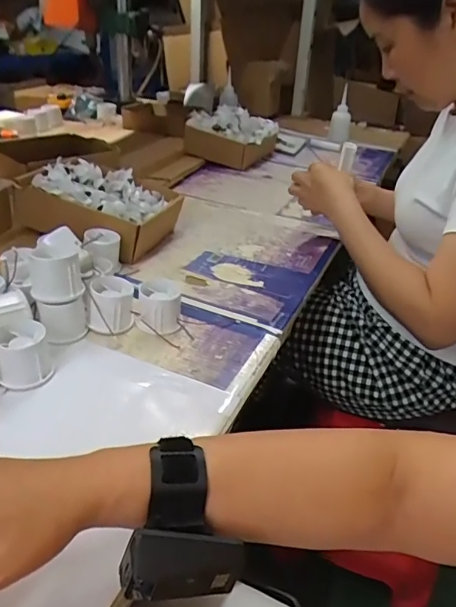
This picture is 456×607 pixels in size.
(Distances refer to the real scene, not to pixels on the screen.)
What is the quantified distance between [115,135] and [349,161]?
0.753 meters

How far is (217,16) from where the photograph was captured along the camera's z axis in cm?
174.5

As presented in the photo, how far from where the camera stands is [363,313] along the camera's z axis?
82.4cm

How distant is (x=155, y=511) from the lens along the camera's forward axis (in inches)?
11.51

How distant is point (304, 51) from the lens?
1721mm

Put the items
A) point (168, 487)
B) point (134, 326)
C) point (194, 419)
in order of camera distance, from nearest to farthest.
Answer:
point (168, 487), point (194, 419), point (134, 326)

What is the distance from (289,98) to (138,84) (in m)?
0.605

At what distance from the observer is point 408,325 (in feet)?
2.187

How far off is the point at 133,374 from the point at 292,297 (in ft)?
0.880

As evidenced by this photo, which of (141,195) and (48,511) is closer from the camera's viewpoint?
(48,511)

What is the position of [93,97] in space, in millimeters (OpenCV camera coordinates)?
(-430, -658, 1536)

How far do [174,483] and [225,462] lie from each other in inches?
1.39

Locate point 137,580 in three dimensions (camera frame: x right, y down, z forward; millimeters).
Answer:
(-49, 149, 258)

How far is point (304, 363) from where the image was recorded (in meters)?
0.850

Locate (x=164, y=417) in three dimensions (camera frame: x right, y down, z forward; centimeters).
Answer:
(-6.4, 11.5, 48.3)

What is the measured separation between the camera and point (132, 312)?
23.17 inches

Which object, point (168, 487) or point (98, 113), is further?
point (98, 113)

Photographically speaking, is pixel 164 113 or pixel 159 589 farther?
pixel 164 113

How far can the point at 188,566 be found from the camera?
0.274 meters

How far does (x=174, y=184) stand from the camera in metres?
1.058

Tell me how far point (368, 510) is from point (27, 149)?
1047 mm

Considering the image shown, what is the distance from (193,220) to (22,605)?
64.4cm

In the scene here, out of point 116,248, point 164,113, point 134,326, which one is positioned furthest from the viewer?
point 164,113
